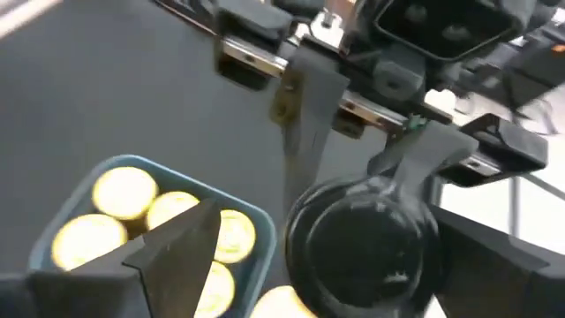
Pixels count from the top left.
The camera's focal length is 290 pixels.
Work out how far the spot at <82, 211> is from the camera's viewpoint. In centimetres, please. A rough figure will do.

29

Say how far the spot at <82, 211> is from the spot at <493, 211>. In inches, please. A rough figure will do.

77

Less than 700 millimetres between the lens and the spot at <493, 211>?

No.

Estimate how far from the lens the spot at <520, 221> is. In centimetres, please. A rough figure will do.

166

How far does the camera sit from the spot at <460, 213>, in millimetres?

1560

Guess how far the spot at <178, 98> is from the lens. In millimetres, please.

449

